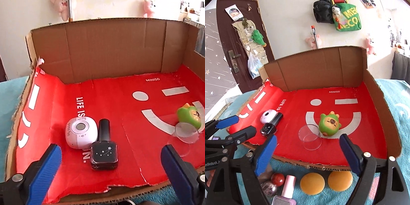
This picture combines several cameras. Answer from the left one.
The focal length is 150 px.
How much is the width of the white round gadget seen at (82,132)?
1) 3.0 cm 2) 4.6 cm
Answer: 2) 4.6 cm
Give the depth of the white round gadget seen at (82,132) relative to the camera.
1) 63.8 cm 2) 36.0 cm 3) 20.3 cm
Answer: 3) 20.3 cm
